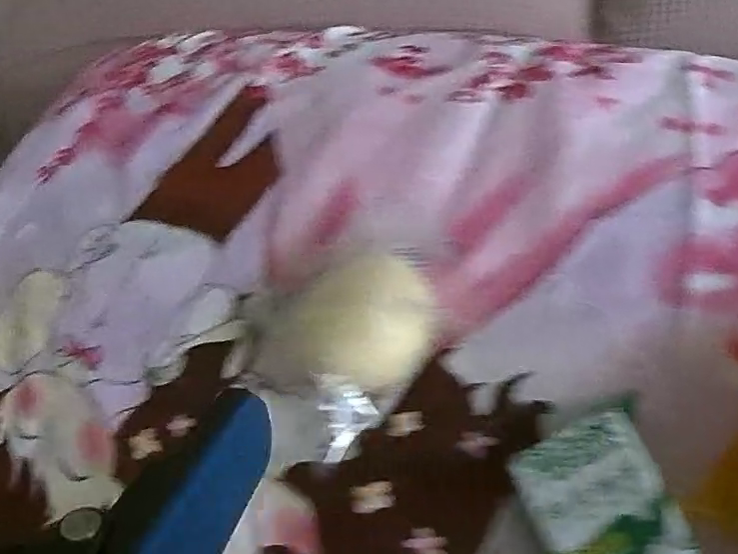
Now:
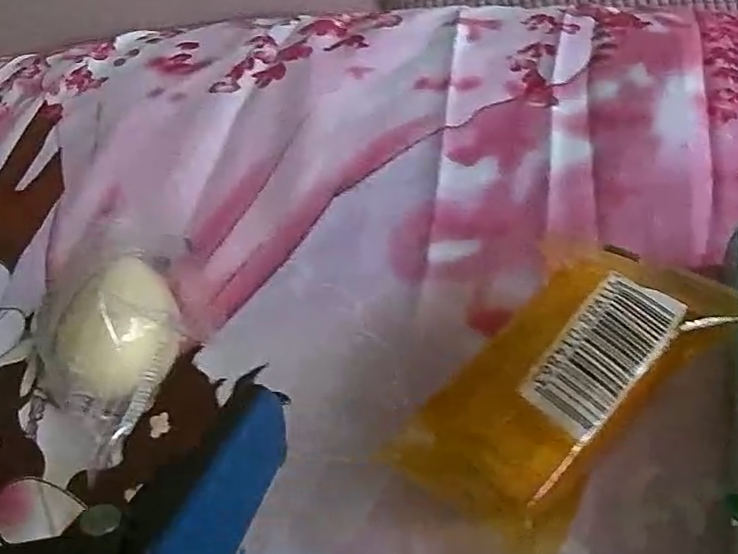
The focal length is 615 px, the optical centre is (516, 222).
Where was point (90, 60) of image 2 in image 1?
[299, 47]
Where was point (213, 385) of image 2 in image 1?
[465, 388]
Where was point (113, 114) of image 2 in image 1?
[337, 105]
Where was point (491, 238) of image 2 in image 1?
out of view
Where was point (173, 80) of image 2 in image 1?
[403, 82]
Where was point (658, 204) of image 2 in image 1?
out of view
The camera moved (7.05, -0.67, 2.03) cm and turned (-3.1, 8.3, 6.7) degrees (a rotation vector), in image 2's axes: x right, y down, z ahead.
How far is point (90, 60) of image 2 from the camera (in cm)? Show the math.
In image 1: (299, 47)
Lens distortion: too large to triangulate
Depth ≈ 32.1 cm
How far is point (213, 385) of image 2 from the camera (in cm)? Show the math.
In image 1: (465, 388)
Lens distortion: too large to triangulate
Depth ≈ 20.8 cm
